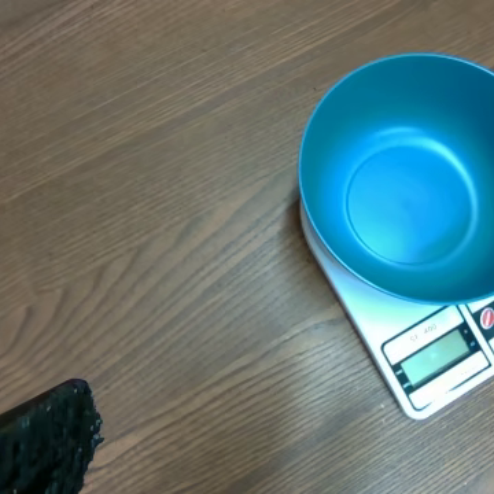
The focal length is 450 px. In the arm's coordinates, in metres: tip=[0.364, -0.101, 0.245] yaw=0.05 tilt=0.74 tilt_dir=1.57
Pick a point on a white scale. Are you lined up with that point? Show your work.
White scale: at (439, 347)
Where the gripper would land if it went straight down: (297, 386)
Gap right in the picture ≈ 0.105 m
Gap up in the picture ≈ 0.028 m
Picture right, in the arm's axes = (cos(yaw), sin(yaw)) = (cos(0.05), sin(0.05)) = (0.999, 0.050)
Picture up, in the arm's axes = (-sin(yaw), cos(yaw)) = (-0.050, 0.999)
Move = gap right × picture right + gap up × picture up = 0.105 × (0.999, 0.050) + 0.028 × (-0.050, 0.999) = (0.103, 0.033) m
Goal = tip + move = (0.364, -0.101) + (0.103, 0.033) = (0.467, -0.068) m
Distance to move = √(0.103² + 0.033²) = 0.108 m
Lined up (within 0.02 m)? 0.108 ≥ 0.02, so no
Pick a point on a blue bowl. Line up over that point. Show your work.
Blue bowl: at (432, 177)
Where the gripper would land if it went straight down: (297, 386)
Gap right in the picture ≈ 0.101 m
Gap up in the picture ≈ 0.154 m
Picture right, in the arm's axes = (cos(yaw), sin(yaw)) = (cos(0.05), sin(0.05)) = (0.999, 0.050)
Picture up, in the arm's axes = (-sin(yaw), cos(yaw)) = (-0.050, 0.999)
Move = gap right × picture right + gap up × picture up = 0.101 × (0.999, 0.050) + 0.154 × (-0.050, 0.999) = (0.093, 0.159) m
Goal = tip + move = (0.364, -0.101) + (0.093, 0.159) = (0.457, 0.058) m
Distance to move = √(0.093² + 0.159²) = 0.184 m
Lined up before moving (within 0.02 m)? 0.184 ≥ 0.02, so no
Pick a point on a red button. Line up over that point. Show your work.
Red button: at (487, 316)
Where the gripper would land if it went straight down: (297, 386)
Gap right in the picture ≈ 0.143 m
Gap up in the picture ≈ 0.052 m
Picture right, in the arm's axes = (cos(yaw), sin(yaw)) = (cos(0.05), sin(0.05)) = (0.999, 0.050)
Picture up, in the arm's axes = (-sin(yaw), cos(yaw)) = (-0.050, 0.999)
Move = gap right × picture right + gap up × picture up = 0.143 × (0.999, 0.050) + 0.052 × (-0.050, 0.999) = (0.140, 0.059) m
Goal = tip + move = (0.364, -0.101) + (0.140, 0.059) = (0.504, -0.042) m
Distance to move = √(0.140² + 0.059²) = 0.152 m
Lined up before moving (within 0.02 m)? 0.152 ≥ 0.02, so no
